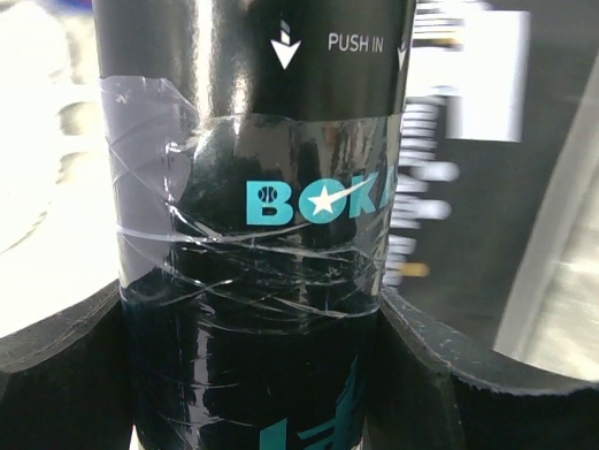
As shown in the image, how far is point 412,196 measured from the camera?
0.937 feet

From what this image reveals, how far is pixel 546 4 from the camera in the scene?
279 mm

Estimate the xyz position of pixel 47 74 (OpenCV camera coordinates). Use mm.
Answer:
(-233, -140, 402)

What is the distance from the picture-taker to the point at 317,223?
0.260ft

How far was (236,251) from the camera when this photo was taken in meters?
0.077

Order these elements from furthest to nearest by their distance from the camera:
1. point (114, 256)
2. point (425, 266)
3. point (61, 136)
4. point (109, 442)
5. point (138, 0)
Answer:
point (61, 136)
point (114, 256)
point (425, 266)
point (109, 442)
point (138, 0)

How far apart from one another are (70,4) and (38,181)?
0.159 metres

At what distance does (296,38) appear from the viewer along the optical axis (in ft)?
0.223

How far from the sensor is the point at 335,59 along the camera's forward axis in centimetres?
7.1

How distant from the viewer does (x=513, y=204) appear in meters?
0.271

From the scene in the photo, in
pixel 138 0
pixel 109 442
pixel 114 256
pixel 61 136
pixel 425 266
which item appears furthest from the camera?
pixel 61 136

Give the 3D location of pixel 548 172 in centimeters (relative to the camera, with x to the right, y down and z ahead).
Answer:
(14.5, -3.1, 26.8)

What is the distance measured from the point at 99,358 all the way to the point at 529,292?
0.914 feet

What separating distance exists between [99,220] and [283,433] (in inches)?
12.96

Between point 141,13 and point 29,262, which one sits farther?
point 29,262

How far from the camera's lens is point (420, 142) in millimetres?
286

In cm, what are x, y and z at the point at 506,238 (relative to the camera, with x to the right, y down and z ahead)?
(12.2, 0.8, 27.0)

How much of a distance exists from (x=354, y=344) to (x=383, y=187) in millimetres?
33

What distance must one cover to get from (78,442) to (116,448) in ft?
0.075

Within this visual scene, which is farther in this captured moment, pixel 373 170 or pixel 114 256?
pixel 114 256

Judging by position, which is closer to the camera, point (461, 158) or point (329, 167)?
point (329, 167)

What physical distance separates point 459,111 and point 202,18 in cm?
24.6

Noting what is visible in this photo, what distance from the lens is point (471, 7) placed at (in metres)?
0.290
